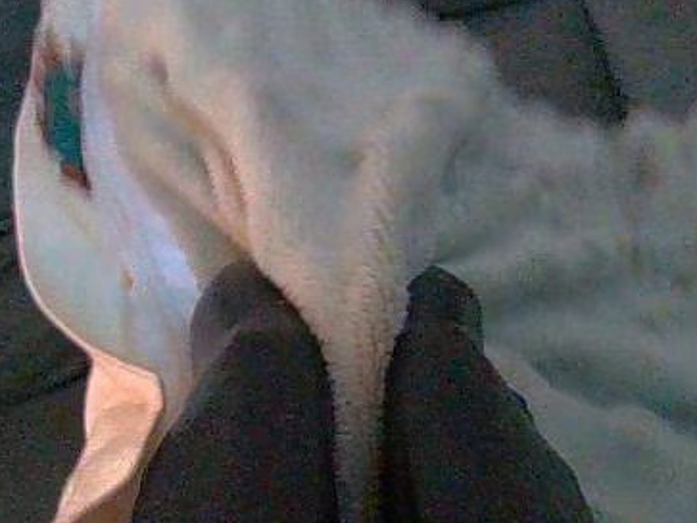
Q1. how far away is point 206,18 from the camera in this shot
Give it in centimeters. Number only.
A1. 13.4

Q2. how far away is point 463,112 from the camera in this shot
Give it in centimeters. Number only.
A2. 13.4

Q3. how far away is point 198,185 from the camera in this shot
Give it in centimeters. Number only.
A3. 11.6

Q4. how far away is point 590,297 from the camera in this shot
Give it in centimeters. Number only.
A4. 12.6

